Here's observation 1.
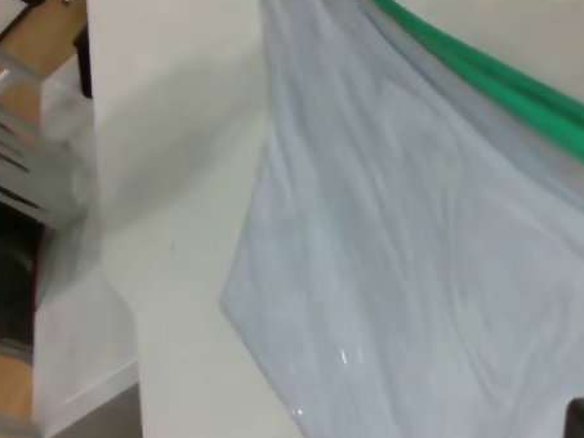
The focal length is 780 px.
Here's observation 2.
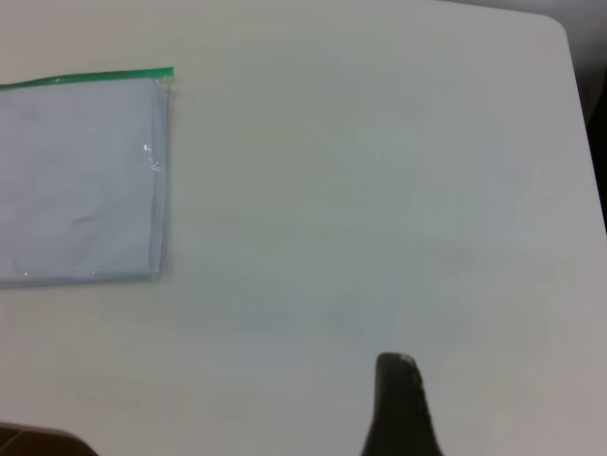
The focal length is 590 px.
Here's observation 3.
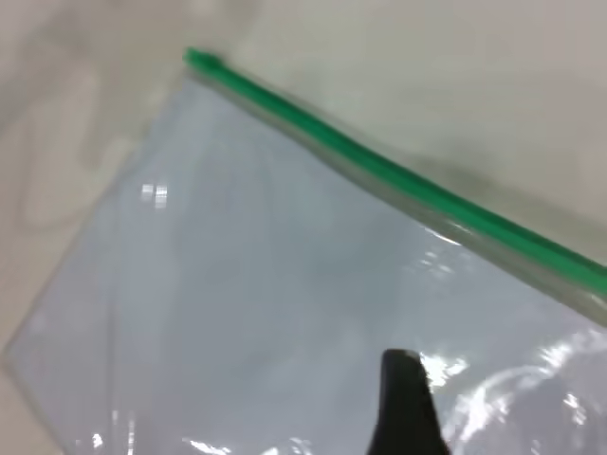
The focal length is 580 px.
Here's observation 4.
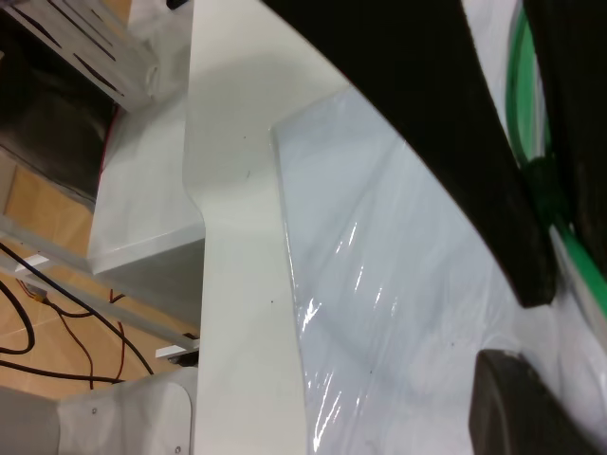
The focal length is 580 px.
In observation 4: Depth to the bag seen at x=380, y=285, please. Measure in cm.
About 30.0 centimetres.
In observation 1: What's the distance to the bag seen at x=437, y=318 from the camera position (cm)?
About 31.3 centimetres.
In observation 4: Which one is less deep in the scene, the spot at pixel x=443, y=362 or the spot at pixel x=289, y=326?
The spot at pixel x=443, y=362.
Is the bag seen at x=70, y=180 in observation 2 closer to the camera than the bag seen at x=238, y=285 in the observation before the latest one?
No.
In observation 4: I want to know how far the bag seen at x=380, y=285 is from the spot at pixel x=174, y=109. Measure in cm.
About 89.3 centimetres.
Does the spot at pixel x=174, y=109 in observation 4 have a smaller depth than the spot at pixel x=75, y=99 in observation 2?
No.
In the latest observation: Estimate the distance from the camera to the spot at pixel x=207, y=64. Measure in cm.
About 48.2 centimetres.
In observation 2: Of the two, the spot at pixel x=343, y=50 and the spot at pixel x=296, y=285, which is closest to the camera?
The spot at pixel x=296, y=285.
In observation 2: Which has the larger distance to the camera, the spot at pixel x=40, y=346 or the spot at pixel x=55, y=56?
The spot at pixel x=55, y=56.
